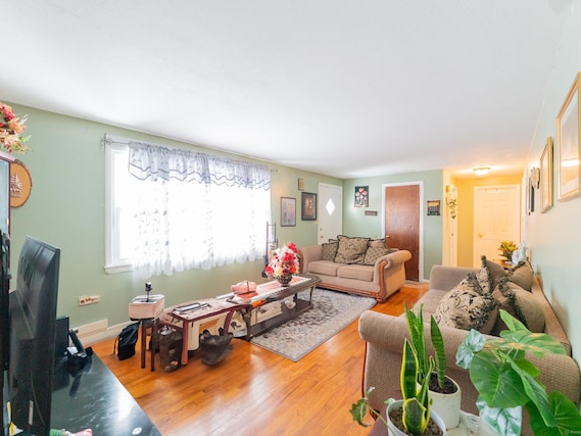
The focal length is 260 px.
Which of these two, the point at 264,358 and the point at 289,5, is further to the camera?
the point at 264,358

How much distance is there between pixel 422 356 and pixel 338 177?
216 inches

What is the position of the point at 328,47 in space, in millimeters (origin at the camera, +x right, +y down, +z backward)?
(212, -959, -1485)

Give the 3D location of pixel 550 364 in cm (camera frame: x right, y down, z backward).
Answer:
(99, 55, -100)

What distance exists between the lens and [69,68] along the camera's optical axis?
1714 millimetres

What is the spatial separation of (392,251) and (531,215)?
186 cm

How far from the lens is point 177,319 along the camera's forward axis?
86.3 inches

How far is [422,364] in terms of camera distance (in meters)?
0.86

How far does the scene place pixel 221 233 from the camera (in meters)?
3.69

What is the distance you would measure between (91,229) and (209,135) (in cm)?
156

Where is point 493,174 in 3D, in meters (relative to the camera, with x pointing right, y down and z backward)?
(4.19, -0.91, -5.43)

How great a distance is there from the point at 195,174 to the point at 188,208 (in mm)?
451

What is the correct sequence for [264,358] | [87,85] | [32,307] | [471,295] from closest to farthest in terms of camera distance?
[32,307] < [471,295] < [87,85] < [264,358]

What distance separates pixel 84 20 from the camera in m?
1.31

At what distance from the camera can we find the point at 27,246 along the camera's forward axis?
32.6 inches

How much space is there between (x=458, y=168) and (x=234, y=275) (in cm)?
448

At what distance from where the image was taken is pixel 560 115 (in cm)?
130

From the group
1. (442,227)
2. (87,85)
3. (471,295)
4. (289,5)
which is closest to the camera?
(289,5)

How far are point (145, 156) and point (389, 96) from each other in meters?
2.55

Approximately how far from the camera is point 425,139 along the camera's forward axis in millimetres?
3182

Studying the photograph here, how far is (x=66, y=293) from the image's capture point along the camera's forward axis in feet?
8.14

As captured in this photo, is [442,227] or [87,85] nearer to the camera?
[87,85]
